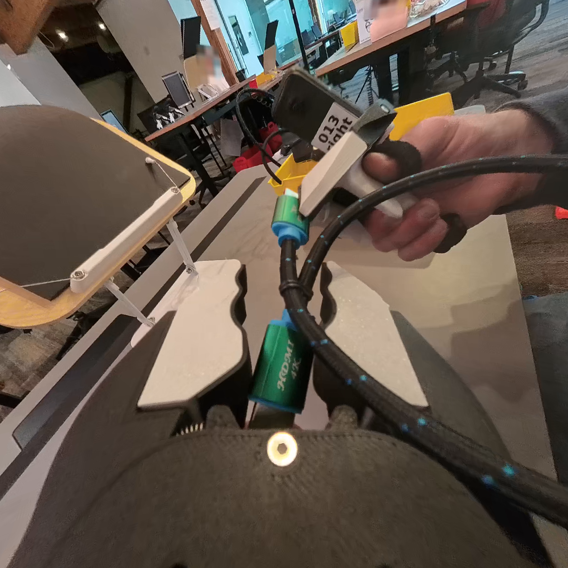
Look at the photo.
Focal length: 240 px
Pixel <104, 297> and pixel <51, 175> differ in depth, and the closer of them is pixel <51, 175>.
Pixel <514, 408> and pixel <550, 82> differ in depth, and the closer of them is pixel <514, 408>.
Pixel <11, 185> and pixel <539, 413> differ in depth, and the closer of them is pixel <539, 413>.
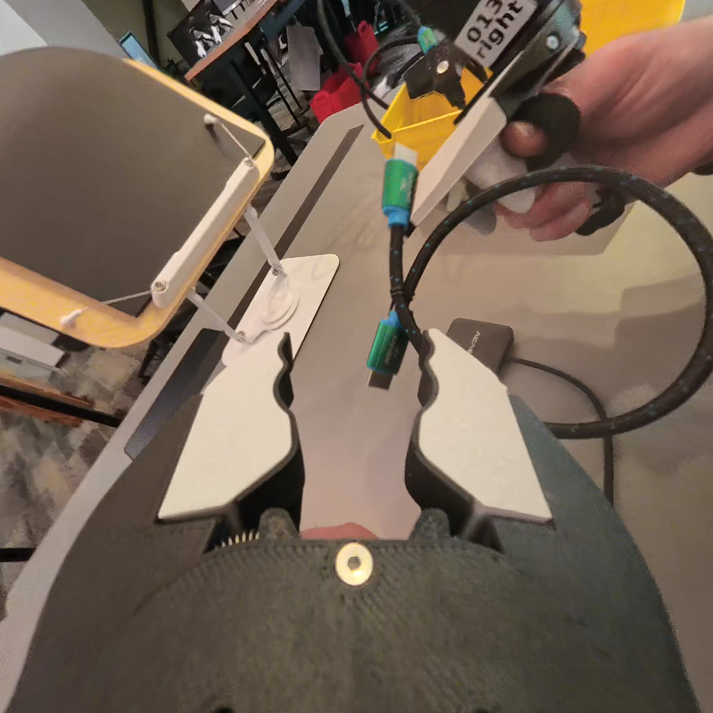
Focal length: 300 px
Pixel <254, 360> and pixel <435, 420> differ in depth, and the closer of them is pixel <435, 420>.
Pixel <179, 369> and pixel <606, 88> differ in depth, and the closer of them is pixel <606, 88>.
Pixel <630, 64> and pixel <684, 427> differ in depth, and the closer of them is pixel <630, 64>.
